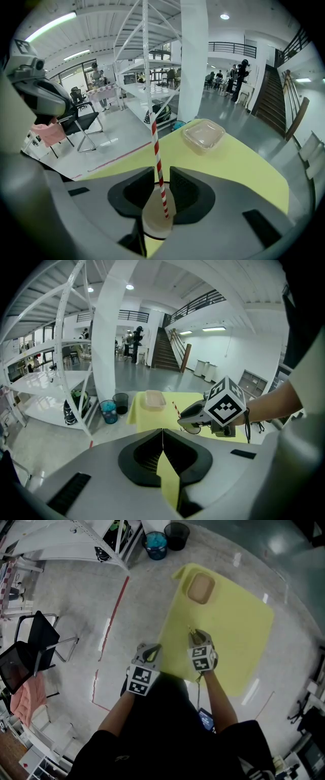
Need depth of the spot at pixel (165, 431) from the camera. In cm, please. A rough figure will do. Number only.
10
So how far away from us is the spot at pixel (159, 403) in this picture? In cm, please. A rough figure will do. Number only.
45
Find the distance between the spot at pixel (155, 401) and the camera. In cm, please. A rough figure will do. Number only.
46
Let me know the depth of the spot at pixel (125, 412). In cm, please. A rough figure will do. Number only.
114
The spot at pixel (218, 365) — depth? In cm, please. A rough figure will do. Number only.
275
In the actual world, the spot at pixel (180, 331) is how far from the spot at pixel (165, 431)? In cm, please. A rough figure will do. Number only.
593
